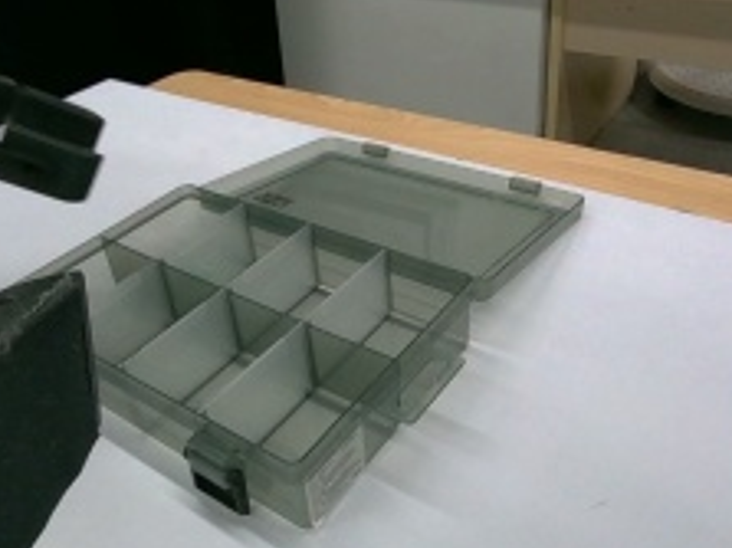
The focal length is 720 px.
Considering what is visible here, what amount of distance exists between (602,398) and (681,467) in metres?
0.044

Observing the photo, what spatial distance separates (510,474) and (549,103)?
138.8 cm

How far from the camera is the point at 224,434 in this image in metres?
0.264

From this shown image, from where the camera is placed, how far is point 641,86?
205.4 cm

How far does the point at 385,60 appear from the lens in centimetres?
170.1

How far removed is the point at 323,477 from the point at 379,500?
3.5cm

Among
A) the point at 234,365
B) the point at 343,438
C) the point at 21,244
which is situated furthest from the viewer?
the point at 21,244

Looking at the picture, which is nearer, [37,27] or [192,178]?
[192,178]

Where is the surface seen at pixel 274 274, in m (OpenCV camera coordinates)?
(-0.046, 0.000, 0.360)

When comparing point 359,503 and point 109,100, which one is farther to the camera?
point 109,100

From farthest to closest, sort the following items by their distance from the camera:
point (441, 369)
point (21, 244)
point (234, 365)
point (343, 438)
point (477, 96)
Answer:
point (477, 96), point (21, 244), point (234, 365), point (441, 369), point (343, 438)

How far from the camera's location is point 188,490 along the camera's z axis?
0.961ft

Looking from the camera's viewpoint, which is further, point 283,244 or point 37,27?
point 37,27

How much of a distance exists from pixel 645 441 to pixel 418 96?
4.911 feet

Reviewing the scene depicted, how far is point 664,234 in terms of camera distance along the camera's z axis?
41.1cm

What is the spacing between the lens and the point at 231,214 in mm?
393

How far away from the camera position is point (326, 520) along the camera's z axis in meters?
0.276

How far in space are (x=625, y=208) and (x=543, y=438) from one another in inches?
7.67

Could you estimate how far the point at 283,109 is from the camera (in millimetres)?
658

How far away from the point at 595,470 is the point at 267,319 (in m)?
0.153

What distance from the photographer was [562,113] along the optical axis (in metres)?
1.601

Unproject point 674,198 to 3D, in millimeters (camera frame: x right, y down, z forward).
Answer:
(207, -51, 479)

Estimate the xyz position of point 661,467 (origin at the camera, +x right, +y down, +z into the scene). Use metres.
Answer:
(0.116, 0.076, 0.284)
